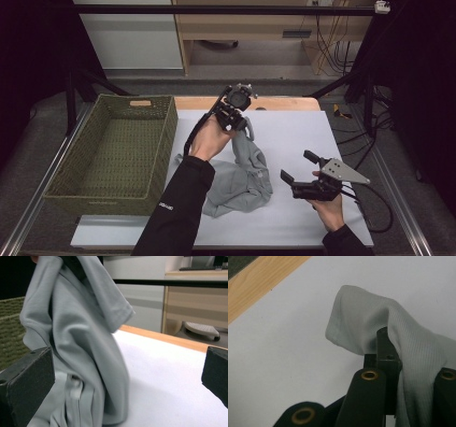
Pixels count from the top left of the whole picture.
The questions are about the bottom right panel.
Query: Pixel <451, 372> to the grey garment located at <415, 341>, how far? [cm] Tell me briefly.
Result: 1.9 cm
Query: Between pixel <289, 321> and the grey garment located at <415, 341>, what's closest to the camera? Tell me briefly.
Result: The grey garment located at <415, 341> sits closer.
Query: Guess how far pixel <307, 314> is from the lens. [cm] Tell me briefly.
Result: I'd say 35.0 cm.
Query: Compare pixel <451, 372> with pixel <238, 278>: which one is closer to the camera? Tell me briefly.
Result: That's pixel <451, 372>.
